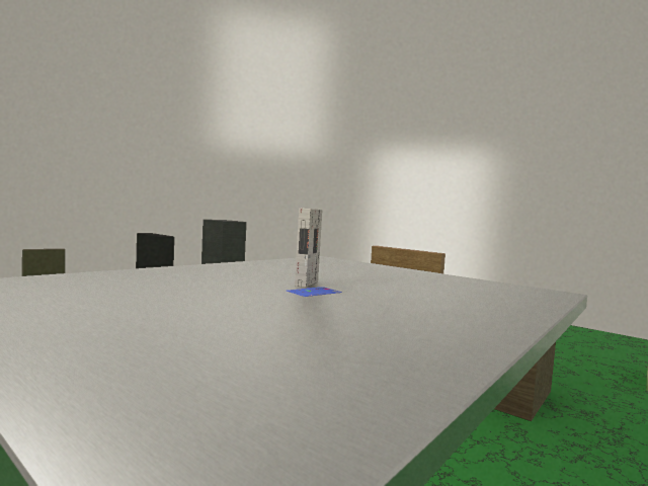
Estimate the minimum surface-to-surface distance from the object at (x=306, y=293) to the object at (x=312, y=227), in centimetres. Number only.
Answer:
1.0
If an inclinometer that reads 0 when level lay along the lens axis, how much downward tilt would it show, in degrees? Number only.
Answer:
4
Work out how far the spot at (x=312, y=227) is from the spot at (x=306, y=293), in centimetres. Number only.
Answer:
13.0
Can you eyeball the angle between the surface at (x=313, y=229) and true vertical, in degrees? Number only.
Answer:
0
